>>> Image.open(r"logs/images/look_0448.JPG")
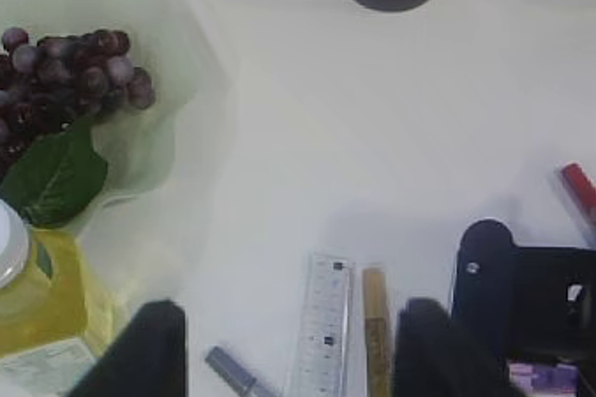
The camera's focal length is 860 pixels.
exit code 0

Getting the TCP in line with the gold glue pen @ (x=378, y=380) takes 5.8 cm to the right and 24.9 cm down.
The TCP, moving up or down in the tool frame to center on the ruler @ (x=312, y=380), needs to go 25.1 cm down.
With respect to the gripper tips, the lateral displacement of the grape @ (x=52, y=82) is 14.2 cm to the left.
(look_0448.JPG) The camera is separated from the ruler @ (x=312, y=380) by 51.8 cm.
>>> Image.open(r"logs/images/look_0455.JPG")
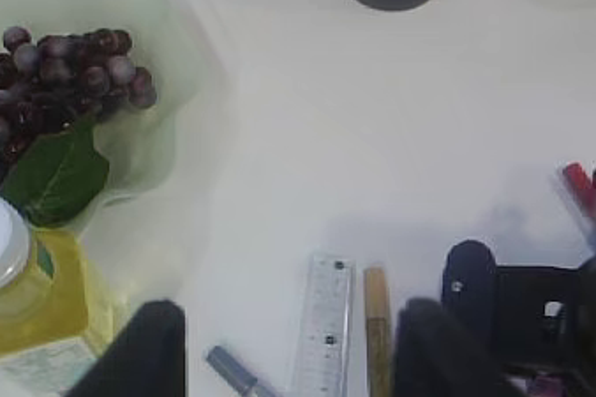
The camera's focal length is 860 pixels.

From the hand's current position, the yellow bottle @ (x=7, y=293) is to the left.
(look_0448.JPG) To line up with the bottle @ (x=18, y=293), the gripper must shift left.
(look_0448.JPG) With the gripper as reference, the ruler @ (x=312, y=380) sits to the right.
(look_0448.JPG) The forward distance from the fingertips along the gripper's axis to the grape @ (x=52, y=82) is 41.0 cm.
